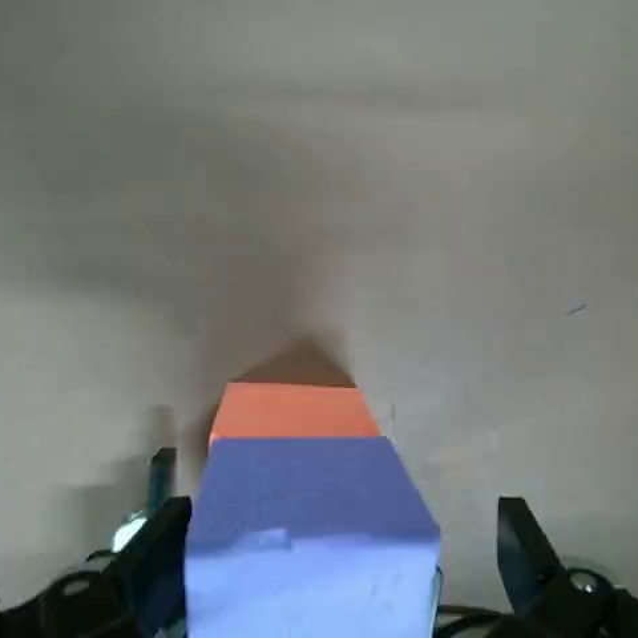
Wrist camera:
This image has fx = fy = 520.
[request] What is the fingertip distance to the purple block located at (311, 504), in centimetres?
[reply] It's 4.0 cm.
